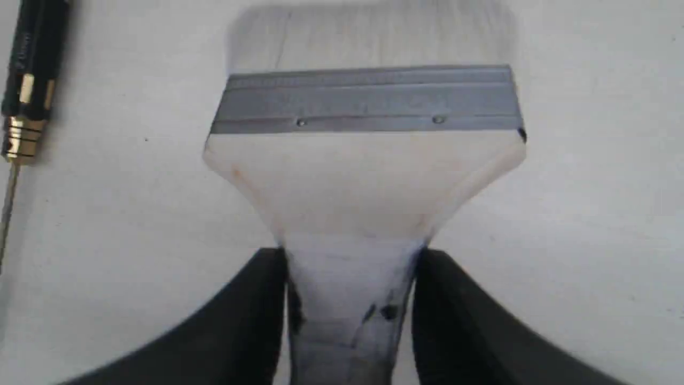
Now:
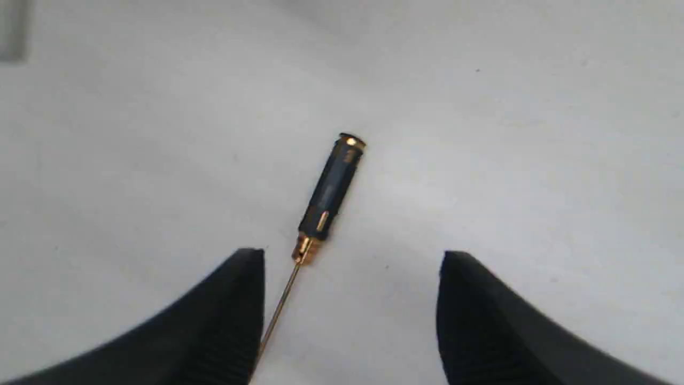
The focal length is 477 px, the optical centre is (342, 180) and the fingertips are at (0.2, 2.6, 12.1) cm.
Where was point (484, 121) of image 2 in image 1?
out of view
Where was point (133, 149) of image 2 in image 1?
out of view
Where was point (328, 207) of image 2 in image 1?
[32, 67]
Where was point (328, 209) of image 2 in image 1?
[33, 70]
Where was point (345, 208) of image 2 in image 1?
[74, 72]
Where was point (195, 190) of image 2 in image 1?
out of view
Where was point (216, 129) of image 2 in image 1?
out of view
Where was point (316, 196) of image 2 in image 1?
[14, 52]
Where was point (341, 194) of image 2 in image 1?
[50, 47]
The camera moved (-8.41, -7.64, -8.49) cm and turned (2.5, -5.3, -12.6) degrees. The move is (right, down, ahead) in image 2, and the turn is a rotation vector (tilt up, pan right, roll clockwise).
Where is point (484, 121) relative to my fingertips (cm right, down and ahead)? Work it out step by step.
In image 1: out of view, so can't triangulate
Depth ~ 29.2 cm
Right of the camera = (x - centre x) * depth / focal length = (484 - 342) * 29.2 / 477 = 8.7 cm
Down from the camera = (y - centre y) * depth / focal length = (121 - 180) * 29.2 / 477 = -3.6 cm
From the fingertips = (right, down, depth) - fingertips = (8.7, -3.6, 29.2) - (0.2, 2.6, 12.1) = (8.5, -6.2, 17.1) cm
If I closed now, would that point be between the fingertips? no
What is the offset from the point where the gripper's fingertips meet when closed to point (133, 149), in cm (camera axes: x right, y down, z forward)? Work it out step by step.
In image 1: out of view, so can't triangulate
Depth ~ 32.2 cm
Right of the camera = (x - centre x) * depth / focal length = (133 - 342) * 32.2 / 477 = -14.1 cm
Down from the camera = (y - centre y) * depth / focal length = (149 - 180) * 32.2 / 477 = -2.1 cm
From the fingertips = (right, down, depth) - fingertips = (-14.1, -2.1, 32.2) - (0.2, 2.6, 12.1) = (-14.3, -4.7, 20.1) cm
If I closed now, would that point be between the fingertips? no
